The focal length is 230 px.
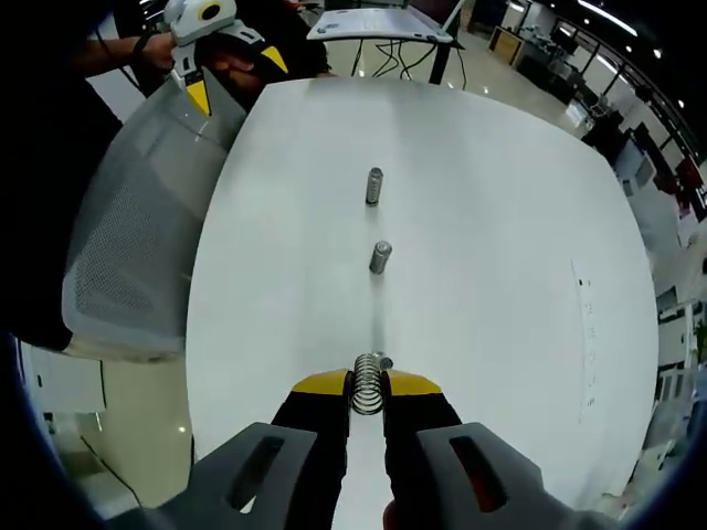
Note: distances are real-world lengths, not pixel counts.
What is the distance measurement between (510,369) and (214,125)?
0.581 meters

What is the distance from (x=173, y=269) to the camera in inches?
9.90

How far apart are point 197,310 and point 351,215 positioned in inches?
8.78

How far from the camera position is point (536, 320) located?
0.796ft

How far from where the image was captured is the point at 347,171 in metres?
0.297

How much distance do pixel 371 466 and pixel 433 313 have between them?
18.6 centimetres

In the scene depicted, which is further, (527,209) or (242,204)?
(527,209)

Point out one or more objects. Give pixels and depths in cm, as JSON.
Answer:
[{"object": "coiled grey steel spring", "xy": [367, 395], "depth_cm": 10.5}]

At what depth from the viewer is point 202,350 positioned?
214 mm

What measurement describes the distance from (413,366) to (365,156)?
0.919 ft

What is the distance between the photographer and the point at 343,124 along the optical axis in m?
0.332

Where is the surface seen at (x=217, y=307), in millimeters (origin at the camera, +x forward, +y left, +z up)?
(231, 168, -43)

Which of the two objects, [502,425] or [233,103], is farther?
[233,103]

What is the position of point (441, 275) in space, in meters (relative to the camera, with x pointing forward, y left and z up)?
(0.256, -0.090, -0.006)

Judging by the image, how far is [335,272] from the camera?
0.825ft

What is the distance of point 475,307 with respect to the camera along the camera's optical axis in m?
0.246

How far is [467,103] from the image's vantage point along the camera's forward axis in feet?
1.282

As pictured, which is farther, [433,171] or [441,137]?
[441,137]
